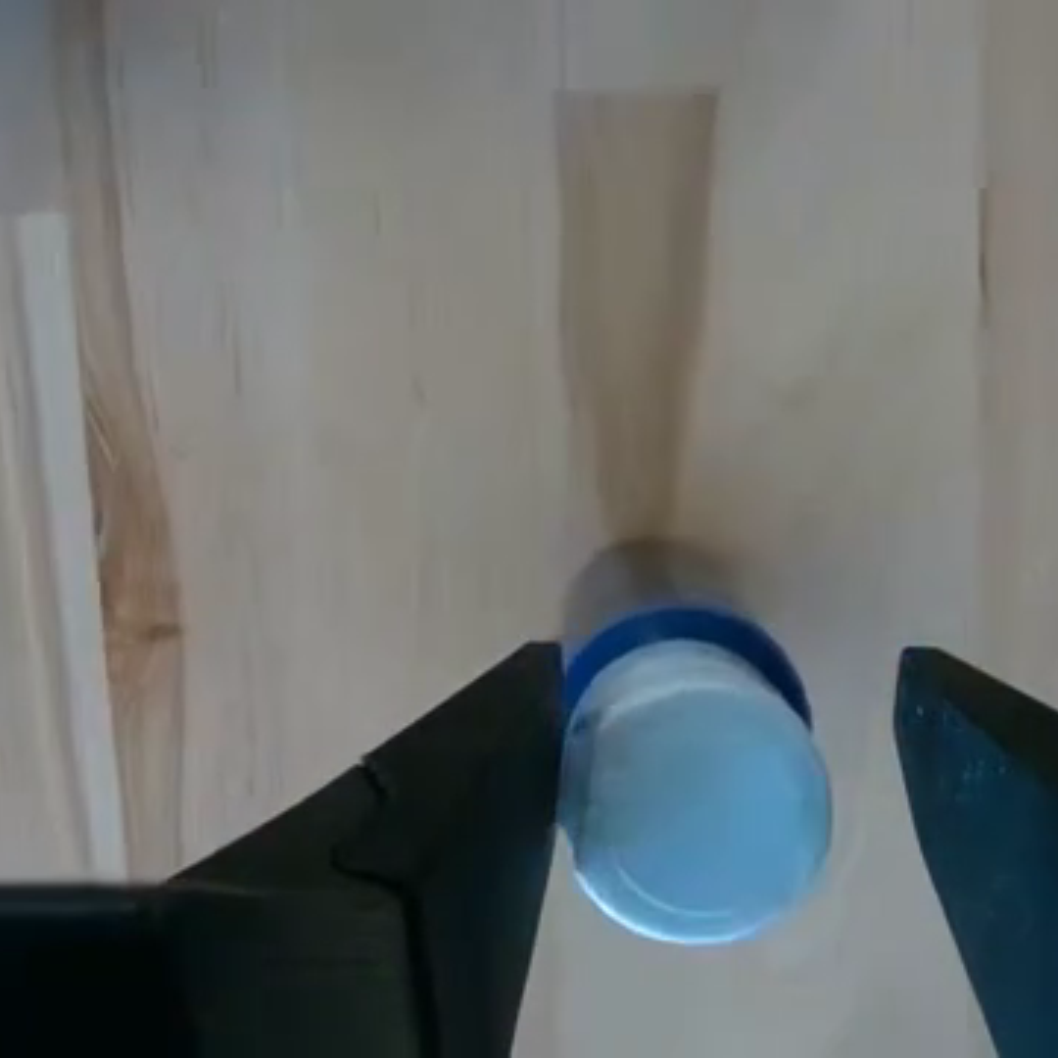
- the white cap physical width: 2.7 centimetres
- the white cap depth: 9.4 centimetres
